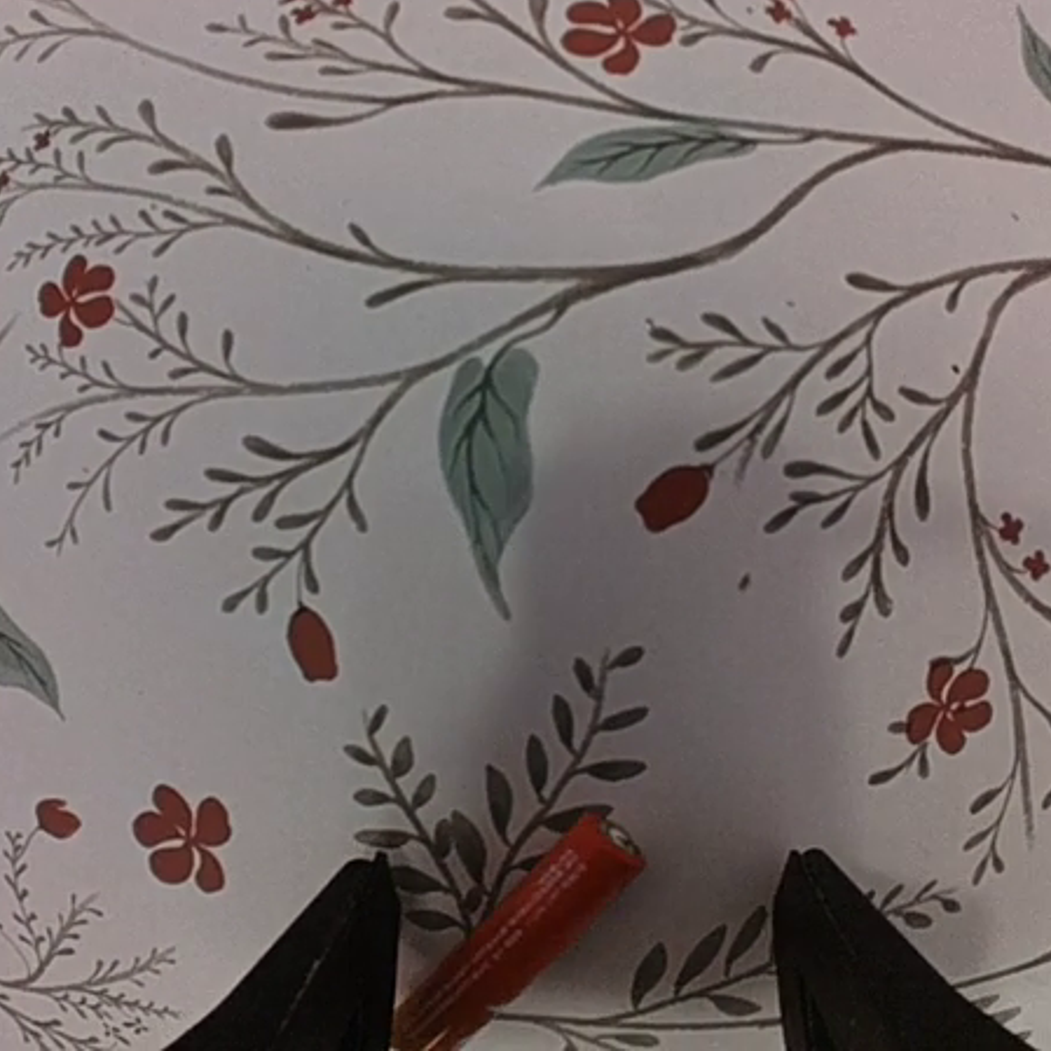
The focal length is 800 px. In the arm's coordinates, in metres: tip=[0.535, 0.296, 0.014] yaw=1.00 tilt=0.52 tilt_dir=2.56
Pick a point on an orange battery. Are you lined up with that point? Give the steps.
Orange battery: pixel (593, 864)
Where the gripper would land: (581, 897)
Offset right in the picture: about 0.001 m
Offset up in the picture: about 0.006 m
Picture right, in the arm's axes = (cos(yaw), sin(yaw)) = (cos(1.00), sin(1.00)) = (0.540, 0.841)
Picture up, in the arm's axes = (-sin(yaw), cos(yaw)) = (-0.841, 0.540)
Move = offset right * picture right + offset up * picture up = 0.001 * (0.540, 0.841) + 0.006 * (-0.841, 0.540) = (-0.005, 0.004) m
Goal = tip + move = (0.535, 0.296) + (-0.005, 0.004) = (0.530, 0.300) m
Distance to move = sqrt((-0.005)^2 + 0.004^2) = 0.006 m
Lined up (within 0.02 m)? 0.006 < 0.02, so yes
